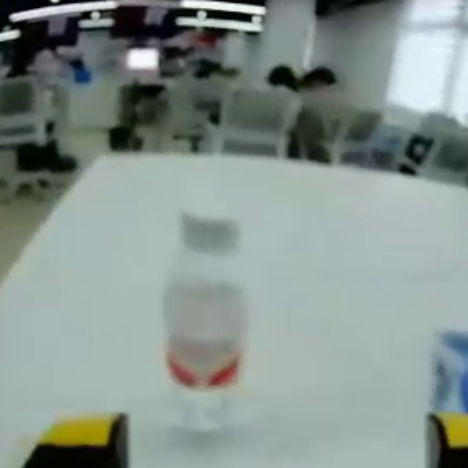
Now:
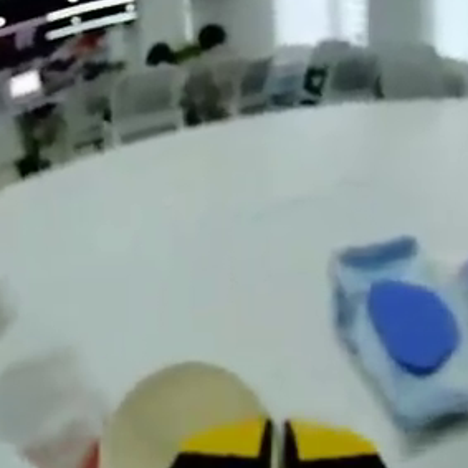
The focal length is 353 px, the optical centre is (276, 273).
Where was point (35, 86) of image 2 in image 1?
[152, 65]
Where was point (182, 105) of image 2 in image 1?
[289, 133]
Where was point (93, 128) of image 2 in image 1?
[196, 125]
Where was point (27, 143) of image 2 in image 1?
[124, 115]
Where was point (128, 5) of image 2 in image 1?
[255, 17]
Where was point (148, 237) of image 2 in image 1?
[266, 259]
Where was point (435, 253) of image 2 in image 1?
out of view
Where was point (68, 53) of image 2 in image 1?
[186, 43]
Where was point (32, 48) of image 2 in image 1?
[157, 27]
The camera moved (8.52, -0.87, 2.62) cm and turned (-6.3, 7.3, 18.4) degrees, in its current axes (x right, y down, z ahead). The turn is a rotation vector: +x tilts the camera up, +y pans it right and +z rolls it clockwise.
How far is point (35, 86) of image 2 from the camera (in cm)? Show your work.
In image 1: (152, 65)
Lens distortion: too large to triangulate
Estimated depth ~ 209.7 cm
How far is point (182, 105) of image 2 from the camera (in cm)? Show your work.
In image 1: (289, 133)
Lens distortion: too large to triangulate
Estimated depth ~ 216.3 cm
